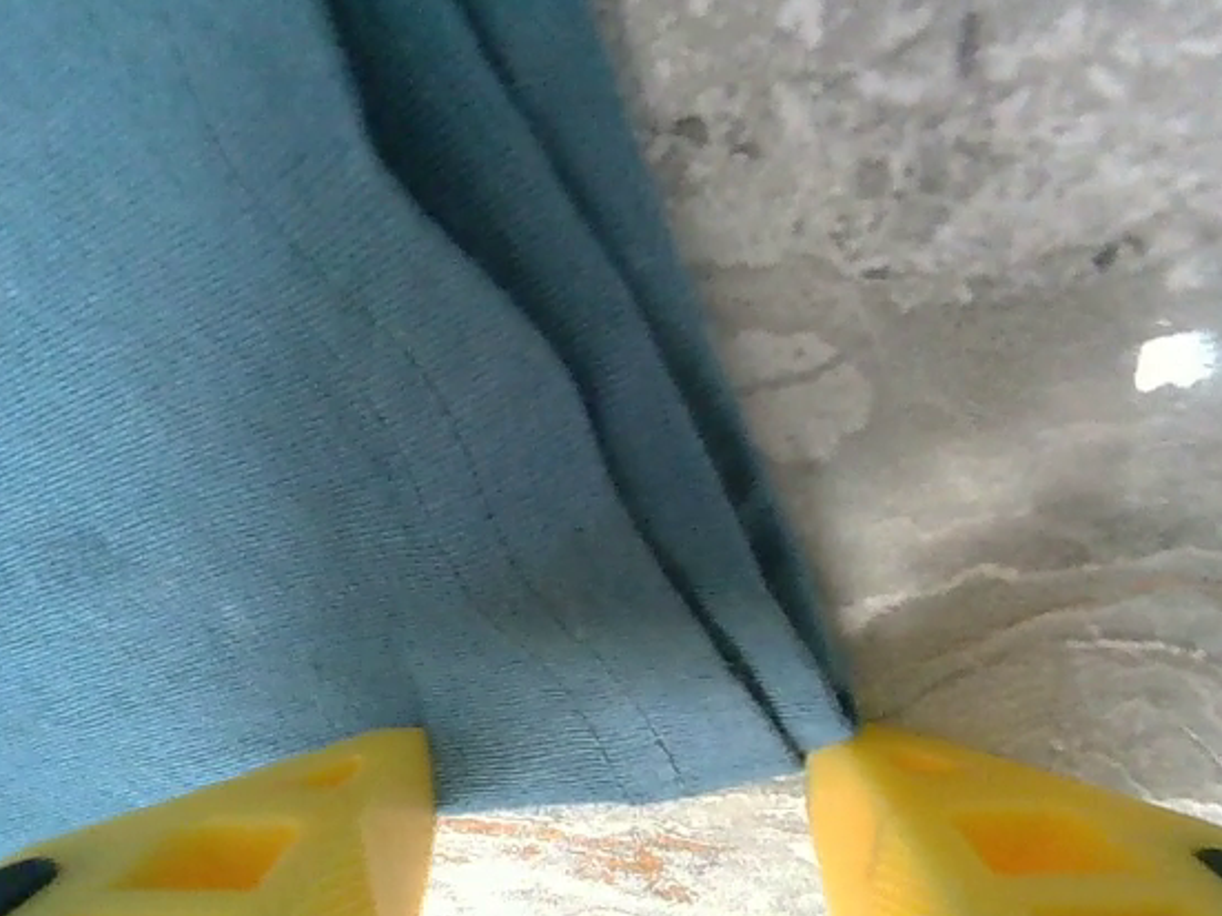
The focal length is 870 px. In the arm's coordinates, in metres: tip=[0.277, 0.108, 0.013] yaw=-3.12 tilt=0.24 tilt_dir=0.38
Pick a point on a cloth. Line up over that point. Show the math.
Cloth: at (322, 424)
Spot straight below the gripper: (622, 763)
Offset right in the image ≈ -0.025 m
Offset up in the image ≈ 0.042 m
Image right, in the arm's axes = (cos(yaw), sin(yaw)) = (cos(-3.12), sin(-3.12)) = (-1.000, -0.022)
Image up, in the arm's axes = (-sin(yaw), cos(yaw)) = (0.022, -1.000)
Move = offset right × image right + offset up × image up = -0.025 × (-1.000, -0.022) + 0.042 × (0.022, -1.000) = (0.026, -0.041) m
Target = tip + move = (0.277, 0.108) + (0.026, -0.041) = (0.303, 0.067) m
Distance to move = √(0.026² + (-0.041)²) = 0.049 m
Lined up before the move (within 0.02 m)? 0.049 ≥ 0.02, so no
